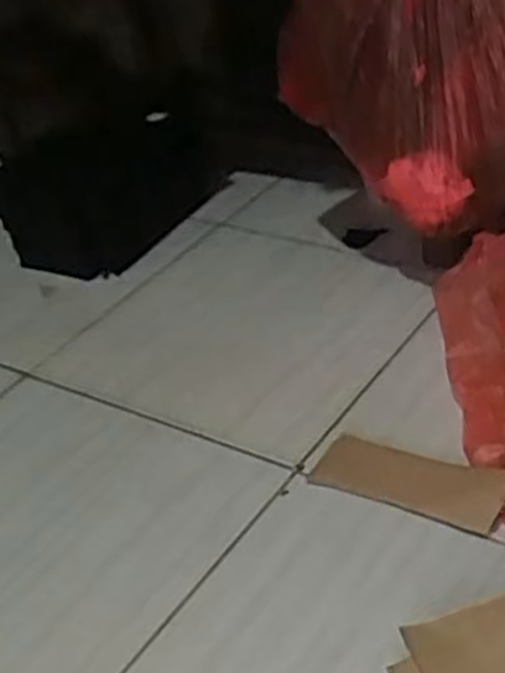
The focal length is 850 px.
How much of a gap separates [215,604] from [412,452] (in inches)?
10.15

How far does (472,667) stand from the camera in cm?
60.1

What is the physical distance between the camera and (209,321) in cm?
103.4

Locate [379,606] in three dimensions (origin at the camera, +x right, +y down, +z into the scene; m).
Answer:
(0.106, 0.227, 0.684)

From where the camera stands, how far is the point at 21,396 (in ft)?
3.28

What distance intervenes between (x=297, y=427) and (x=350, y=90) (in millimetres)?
330

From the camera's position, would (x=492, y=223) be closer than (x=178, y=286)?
Yes

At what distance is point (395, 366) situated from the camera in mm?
925

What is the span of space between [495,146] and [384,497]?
36.6 cm

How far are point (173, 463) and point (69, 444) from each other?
13.2 cm

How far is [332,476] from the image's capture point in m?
0.81

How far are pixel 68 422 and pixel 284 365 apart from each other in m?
0.24

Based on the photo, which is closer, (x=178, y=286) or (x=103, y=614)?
(x=103, y=614)

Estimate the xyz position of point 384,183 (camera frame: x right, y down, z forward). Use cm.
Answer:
(13.6, -15.3, 88.3)

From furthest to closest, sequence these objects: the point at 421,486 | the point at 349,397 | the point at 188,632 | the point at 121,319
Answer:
the point at 121,319, the point at 349,397, the point at 421,486, the point at 188,632

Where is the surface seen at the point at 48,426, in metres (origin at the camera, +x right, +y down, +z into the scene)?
(-0.221, 0.101, 0.952)

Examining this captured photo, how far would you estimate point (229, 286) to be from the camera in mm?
1095

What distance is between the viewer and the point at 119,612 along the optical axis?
0.72m

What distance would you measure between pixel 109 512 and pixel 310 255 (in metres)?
0.47

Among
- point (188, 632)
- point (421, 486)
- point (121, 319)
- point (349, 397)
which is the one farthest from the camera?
point (121, 319)

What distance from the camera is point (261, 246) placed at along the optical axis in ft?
3.78

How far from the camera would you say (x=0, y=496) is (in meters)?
0.88

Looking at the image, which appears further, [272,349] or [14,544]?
[272,349]
